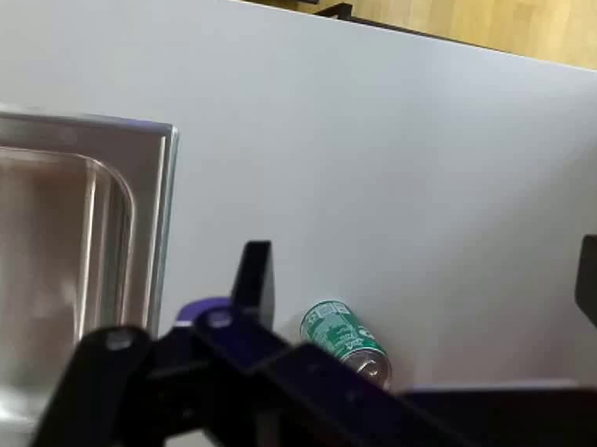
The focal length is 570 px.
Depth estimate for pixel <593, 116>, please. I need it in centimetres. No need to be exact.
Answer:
57 cm
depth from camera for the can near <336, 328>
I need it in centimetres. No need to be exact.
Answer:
51 cm
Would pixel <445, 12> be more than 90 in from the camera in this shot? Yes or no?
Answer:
No
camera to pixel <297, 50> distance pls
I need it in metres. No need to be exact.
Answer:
0.48 m
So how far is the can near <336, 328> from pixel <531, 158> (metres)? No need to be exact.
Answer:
0.26 m
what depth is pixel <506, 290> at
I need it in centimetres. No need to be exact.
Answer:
60 cm
